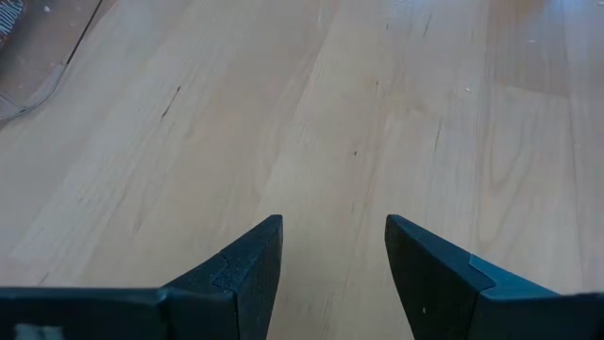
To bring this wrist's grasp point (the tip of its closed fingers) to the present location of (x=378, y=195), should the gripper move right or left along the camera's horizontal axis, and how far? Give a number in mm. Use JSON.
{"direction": "right", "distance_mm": 25}

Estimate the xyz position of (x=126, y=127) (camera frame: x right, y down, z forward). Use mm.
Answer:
(-93, -24, 159)

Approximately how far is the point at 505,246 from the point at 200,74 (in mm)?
178

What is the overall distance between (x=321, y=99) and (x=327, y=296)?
100 millimetres

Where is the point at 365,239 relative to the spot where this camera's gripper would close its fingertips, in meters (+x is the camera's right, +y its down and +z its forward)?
(0.017, 0.010, 0.025)

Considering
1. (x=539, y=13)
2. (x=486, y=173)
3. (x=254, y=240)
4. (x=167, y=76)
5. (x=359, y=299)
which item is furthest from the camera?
(x=539, y=13)

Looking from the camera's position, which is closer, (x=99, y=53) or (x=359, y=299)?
(x=359, y=299)

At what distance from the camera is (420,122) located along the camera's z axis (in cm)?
16.1

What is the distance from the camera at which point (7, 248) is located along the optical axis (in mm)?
131

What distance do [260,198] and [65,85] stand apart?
0.133 m

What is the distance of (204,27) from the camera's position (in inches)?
7.54

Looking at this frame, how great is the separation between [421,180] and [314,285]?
70 millimetres

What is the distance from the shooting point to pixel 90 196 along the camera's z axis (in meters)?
0.142

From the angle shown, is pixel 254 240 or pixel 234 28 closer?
pixel 254 240

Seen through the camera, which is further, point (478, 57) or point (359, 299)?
point (478, 57)

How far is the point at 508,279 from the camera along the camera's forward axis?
6.2 centimetres

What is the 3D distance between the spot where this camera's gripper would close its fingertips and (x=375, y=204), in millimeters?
39

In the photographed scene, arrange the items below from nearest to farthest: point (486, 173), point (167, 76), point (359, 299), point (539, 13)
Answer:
point (359, 299), point (486, 173), point (167, 76), point (539, 13)

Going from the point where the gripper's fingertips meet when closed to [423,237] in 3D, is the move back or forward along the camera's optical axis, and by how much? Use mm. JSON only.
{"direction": "back", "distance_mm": 25}

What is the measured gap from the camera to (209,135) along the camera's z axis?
157mm

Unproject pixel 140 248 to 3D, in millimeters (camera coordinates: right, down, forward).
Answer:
(-71, 33, 132)

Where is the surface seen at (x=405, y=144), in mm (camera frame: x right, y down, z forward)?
(51, -14, 155)

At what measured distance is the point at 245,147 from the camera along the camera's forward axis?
0.154 m

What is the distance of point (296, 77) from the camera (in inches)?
6.85

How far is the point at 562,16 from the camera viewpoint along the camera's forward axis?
19.8cm

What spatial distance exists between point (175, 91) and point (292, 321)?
133 mm

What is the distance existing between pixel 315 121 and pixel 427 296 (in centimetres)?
10.6
